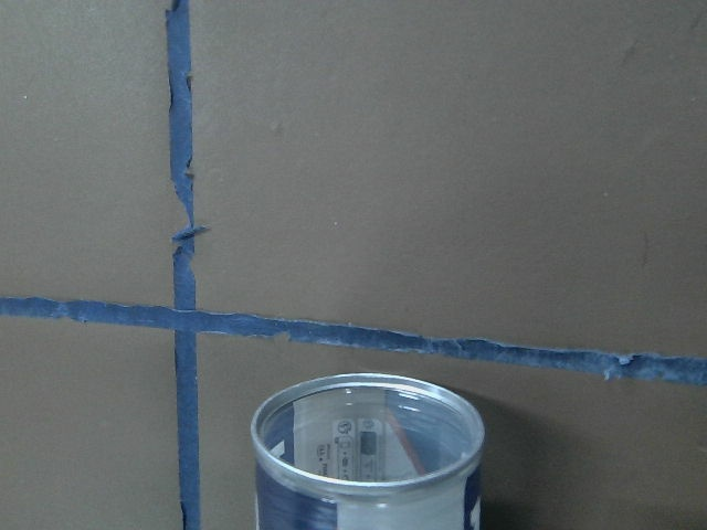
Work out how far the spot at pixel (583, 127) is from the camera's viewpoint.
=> 17.7 centimeters
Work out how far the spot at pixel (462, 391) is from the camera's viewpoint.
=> 20.0 centimeters
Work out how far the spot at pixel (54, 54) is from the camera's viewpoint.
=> 21.6 centimeters
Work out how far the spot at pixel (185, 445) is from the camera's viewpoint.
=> 23.2 centimeters
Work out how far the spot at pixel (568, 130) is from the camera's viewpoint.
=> 17.8 centimeters
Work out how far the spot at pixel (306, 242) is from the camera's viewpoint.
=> 20.5 centimeters
